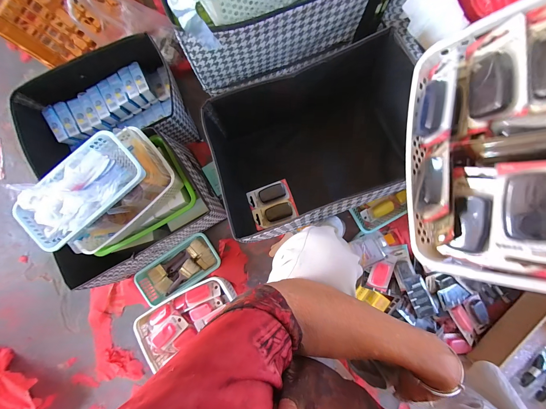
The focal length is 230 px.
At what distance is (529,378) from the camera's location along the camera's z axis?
64.0 cm

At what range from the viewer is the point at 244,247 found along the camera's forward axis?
0.765 meters

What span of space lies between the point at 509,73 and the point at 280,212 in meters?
0.434

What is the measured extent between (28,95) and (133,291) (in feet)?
2.220

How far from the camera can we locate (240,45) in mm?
490

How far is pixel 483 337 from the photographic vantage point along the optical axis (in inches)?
25.76

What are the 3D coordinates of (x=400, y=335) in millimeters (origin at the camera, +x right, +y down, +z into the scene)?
(142, 147, 260)

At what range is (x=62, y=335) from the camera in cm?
78.6

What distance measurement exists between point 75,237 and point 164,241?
0.587ft

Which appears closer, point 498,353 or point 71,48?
point 498,353

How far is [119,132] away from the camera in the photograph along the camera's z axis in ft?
1.893

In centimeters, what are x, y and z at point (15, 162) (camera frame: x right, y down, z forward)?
(-104.0, -16.9, 93.7)

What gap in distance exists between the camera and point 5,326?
892 millimetres

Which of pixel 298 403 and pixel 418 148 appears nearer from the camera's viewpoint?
pixel 298 403

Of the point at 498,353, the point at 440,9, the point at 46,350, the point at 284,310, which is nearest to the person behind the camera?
the point at 284,310

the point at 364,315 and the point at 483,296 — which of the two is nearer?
the point at 364,315

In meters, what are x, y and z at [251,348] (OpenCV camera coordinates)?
(-0.017, 0.113, 0.182)

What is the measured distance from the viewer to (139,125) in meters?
0.775

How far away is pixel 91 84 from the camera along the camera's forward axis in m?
0.756

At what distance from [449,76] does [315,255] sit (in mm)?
276

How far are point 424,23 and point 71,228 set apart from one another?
0.826m

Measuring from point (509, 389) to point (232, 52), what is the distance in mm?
914

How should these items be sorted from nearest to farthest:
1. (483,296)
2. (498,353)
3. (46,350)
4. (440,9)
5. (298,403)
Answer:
(298,403) → (440,9) → (498,353) → (483,296) → (46,350)
